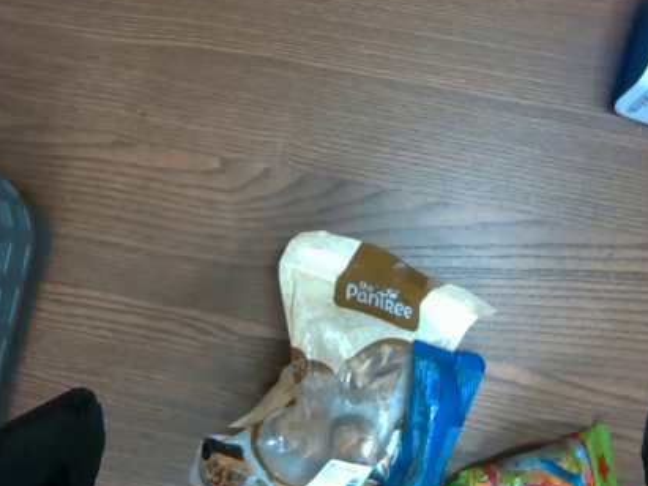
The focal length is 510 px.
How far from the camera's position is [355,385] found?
359 millimetres

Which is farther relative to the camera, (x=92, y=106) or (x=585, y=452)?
(x=92, y=106)

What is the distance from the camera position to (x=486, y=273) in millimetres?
404

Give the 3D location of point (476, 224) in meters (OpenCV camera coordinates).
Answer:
(0.124, -0.015, 0.407)

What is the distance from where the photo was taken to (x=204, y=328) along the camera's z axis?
41.6 cm

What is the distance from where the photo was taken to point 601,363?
39.4 centimetres

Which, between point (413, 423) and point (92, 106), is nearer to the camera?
point (413, 423)

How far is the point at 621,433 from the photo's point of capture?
1.276 ft

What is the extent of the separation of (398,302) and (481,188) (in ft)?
0.386

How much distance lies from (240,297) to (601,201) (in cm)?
30.4

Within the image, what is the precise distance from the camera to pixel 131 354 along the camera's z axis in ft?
1.371

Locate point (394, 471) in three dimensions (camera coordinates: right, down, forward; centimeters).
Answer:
(5.2, 16.6, 37.1)

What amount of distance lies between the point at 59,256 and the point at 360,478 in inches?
11.50

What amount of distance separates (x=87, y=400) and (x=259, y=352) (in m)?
0.323

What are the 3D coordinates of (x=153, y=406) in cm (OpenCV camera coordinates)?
(-13.3, 12.8, 41.5)

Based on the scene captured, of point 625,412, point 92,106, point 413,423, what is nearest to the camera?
point 413,423

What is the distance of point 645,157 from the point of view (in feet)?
1.316

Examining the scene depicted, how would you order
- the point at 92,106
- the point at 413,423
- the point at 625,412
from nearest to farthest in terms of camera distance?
the point at 413,423
the point at 625,412
the point at 92,106

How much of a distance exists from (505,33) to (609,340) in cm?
26.6

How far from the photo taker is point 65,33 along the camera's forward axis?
0.437m

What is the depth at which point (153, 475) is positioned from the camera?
0.412 m

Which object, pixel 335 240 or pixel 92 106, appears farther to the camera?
pixel 92 106

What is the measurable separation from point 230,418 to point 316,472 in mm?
90
